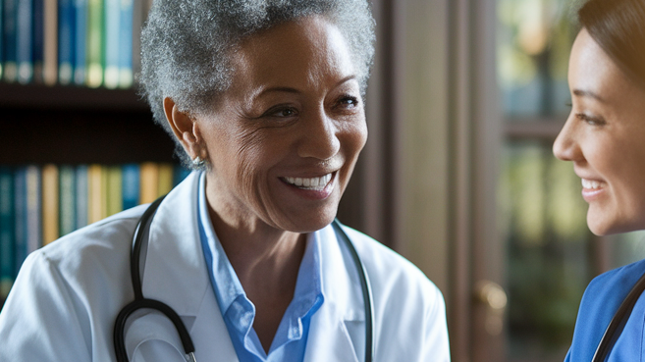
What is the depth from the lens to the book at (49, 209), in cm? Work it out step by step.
Edges: (50, 164), (50, 242)
Physical size parallel to the image plane ≈ 18.9 cm
Size in pixels = 242 - 164 = 78 px
Focal length ≈ 960 px
Distance from the camera = focal length * physical size / size in pixels = 960 * 18.9 / 78 = 232.6 cm
